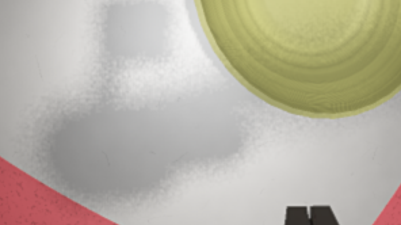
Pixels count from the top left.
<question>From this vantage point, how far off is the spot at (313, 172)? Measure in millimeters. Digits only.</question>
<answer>224</answer>
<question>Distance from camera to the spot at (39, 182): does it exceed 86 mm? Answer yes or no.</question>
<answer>yes</answer>
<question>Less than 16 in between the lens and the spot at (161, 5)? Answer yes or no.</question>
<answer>yes</answer>
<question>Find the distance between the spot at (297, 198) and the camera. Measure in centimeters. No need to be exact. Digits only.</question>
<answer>23</answer>
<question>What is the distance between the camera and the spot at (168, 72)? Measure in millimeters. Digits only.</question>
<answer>199</answer>
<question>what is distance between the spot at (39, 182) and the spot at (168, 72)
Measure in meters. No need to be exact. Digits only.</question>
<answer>0.11</answer>
